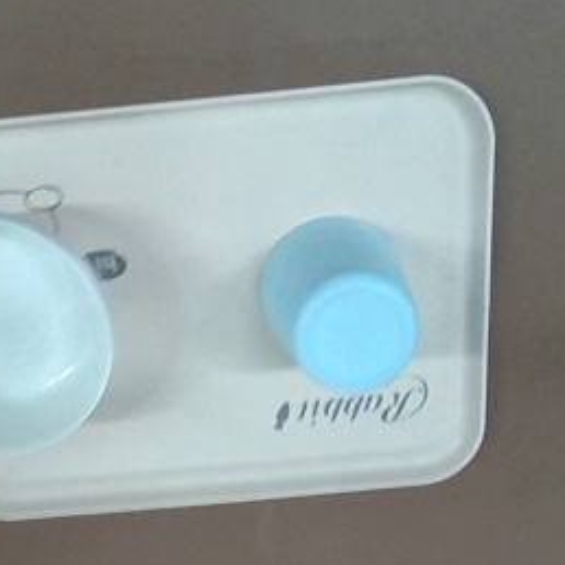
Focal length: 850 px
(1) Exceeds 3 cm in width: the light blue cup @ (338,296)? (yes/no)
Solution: yes
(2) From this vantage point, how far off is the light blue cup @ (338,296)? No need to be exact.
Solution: Roughly 0.37 m.
